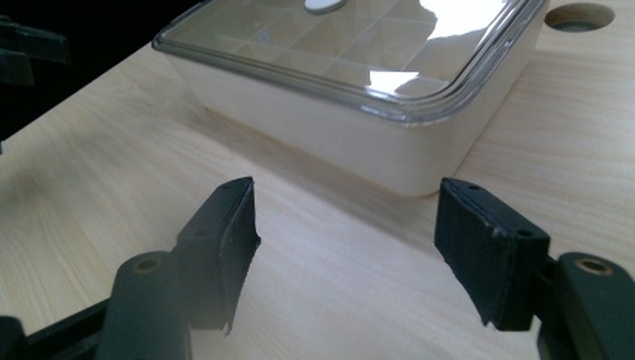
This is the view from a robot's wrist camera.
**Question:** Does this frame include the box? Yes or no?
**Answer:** Yes

